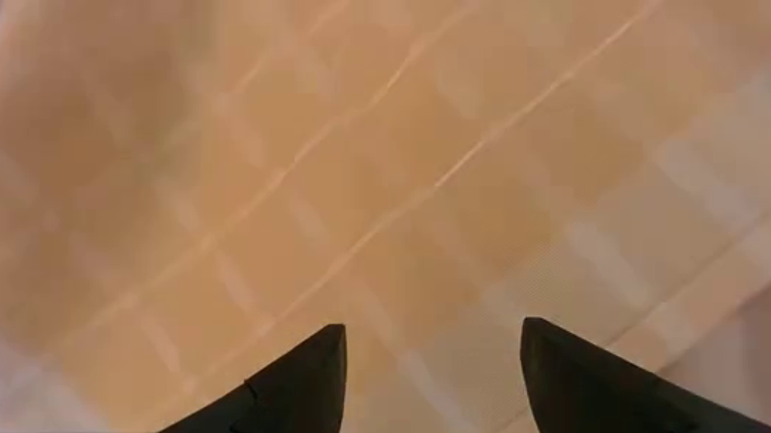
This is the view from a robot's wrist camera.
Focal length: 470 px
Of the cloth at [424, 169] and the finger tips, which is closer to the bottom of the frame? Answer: The finger tips
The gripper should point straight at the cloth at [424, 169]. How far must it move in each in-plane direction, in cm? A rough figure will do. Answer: Left by 0 cm, then up by 3 cm
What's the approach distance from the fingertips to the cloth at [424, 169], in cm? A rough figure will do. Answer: 5 cm
